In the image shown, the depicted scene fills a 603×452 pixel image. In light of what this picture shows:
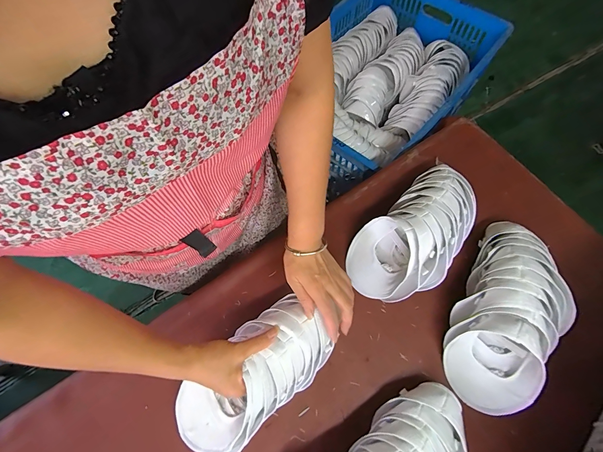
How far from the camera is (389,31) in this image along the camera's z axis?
106.6cm

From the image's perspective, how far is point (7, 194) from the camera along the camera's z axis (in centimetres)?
15.5

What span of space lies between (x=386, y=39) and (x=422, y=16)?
135mm

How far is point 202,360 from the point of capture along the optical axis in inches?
16.11

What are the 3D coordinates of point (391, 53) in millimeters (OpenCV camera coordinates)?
(287, -550, 971)

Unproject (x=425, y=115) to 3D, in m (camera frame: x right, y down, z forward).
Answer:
(0.363, -0.325, 0.893)

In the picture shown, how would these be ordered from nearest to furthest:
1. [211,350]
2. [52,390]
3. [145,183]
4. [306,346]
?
1. [145,183]
2. [211,350]
3. [306,346]
4. [52,390]

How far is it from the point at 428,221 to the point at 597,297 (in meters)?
0.375

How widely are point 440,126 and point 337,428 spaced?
0.740 metres

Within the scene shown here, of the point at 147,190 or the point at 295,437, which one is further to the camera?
the point at 295,437

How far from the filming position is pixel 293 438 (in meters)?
0.495

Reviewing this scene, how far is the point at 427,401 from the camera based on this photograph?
45.6cm

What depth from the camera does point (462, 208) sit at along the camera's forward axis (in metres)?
0.538

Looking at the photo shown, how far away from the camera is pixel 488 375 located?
19.28 inches

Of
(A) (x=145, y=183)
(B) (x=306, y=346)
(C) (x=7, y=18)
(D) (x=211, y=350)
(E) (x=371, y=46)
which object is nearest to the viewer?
(C) (x=7, y=18)

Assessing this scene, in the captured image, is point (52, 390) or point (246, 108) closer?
point (246, 108)

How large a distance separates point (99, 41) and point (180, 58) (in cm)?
4.1

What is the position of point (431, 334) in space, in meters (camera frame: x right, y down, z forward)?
(0.233, 0.196, 0.547)

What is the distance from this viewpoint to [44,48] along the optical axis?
0.153 m

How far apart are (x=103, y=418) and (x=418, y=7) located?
1377 mm

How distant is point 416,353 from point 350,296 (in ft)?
0.573

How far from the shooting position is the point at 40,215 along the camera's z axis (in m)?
0.171

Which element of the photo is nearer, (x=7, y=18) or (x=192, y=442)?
(x=7, y=18)
